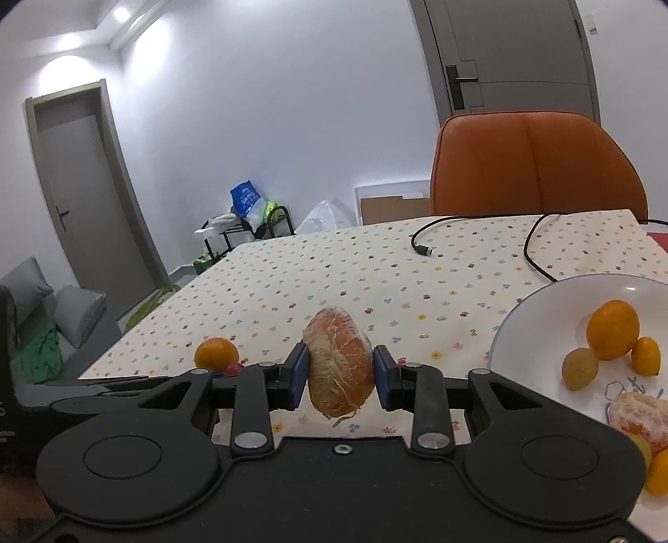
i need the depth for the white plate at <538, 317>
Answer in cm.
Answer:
Looks like 18.2 cm.
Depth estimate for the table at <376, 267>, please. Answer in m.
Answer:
About 0.367 m.
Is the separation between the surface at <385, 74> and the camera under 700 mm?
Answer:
No.
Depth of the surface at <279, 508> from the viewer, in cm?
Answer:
Maybe 3.8 cm.
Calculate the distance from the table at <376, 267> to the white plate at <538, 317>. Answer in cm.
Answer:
It's about 21.1 cm.
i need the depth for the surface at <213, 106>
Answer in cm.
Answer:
172.3 cm or so.
